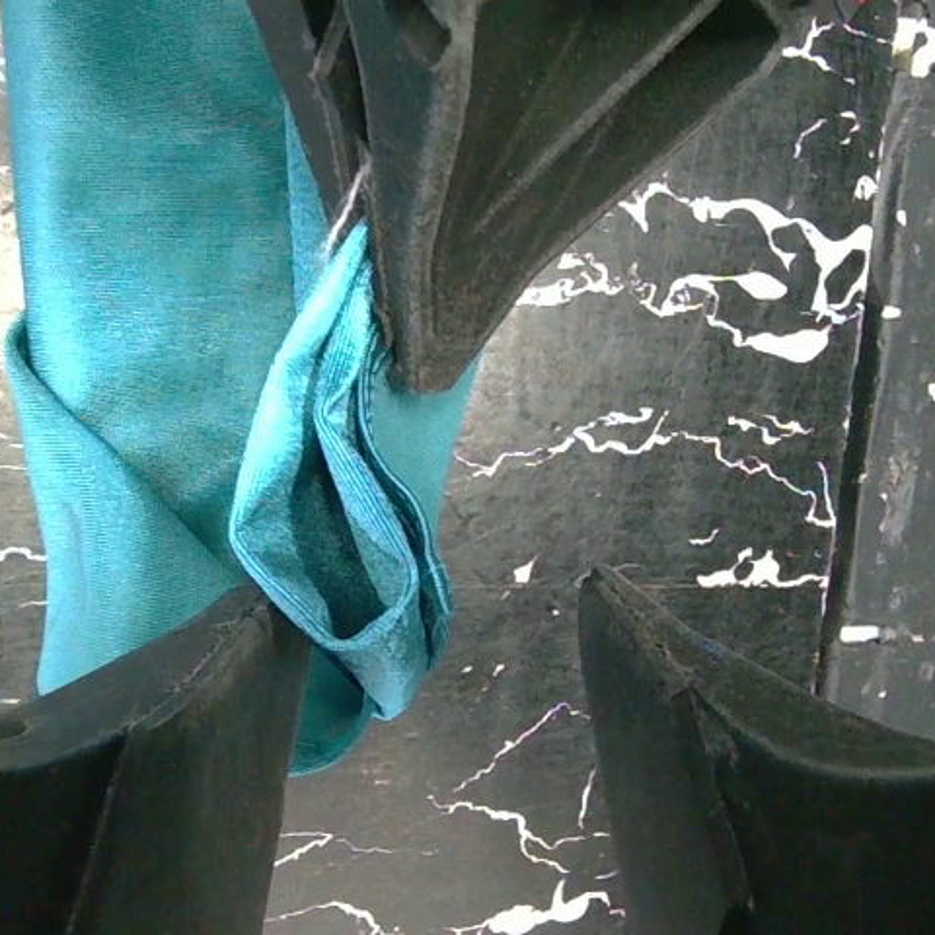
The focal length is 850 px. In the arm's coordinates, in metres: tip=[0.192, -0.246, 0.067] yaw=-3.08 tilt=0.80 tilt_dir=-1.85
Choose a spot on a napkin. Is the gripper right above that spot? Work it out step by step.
Napkin: pixel (131, 291)
Spot straight below the gripper: (368, 521)
Gap right in the image ≈ -0.051 m
Gap up in the image ≈ 0.051 m
Image right, in the arm's axes = (cos(yaw), sin(yaw)) = (cos(-3.08), sin(-3.08)) = (-0.998, -0.062)
Image up, in the arm's axes = (-sin(yaw), cos(yaw)) = (0.062, -0.998)
Move = gap right × image right + gap up × image up = -0.051 × (-0.998, -0.062) + 0.051 × (0.062, -0.998) = (0.054, -0.048) m
Target = tip + move = (0.192, -0.246) + (0.054, -0.048) = (0.246, -0.294) m
Length of the move = √(0.054² + (-0.048)²) = 0.072 m
Lined up (within 0.02 m)? 0.072 ≥ 0.02, so no
